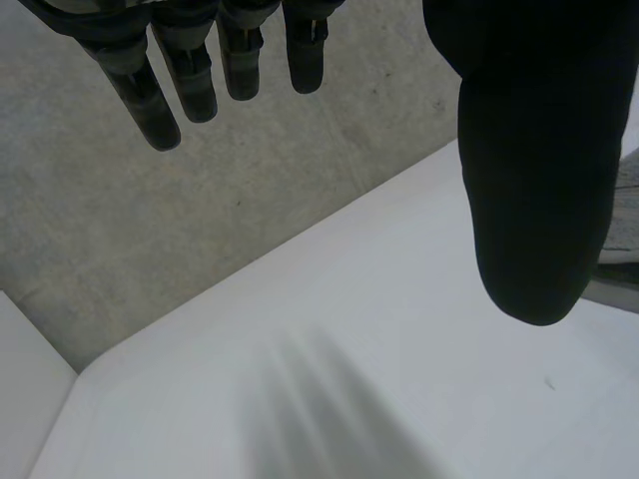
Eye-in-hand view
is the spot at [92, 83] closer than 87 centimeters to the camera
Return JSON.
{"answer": true}

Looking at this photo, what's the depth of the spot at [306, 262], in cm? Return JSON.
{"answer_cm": 56.3}

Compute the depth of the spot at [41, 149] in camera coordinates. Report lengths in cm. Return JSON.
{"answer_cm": 54.8}

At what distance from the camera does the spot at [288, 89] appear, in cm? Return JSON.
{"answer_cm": 64.5}

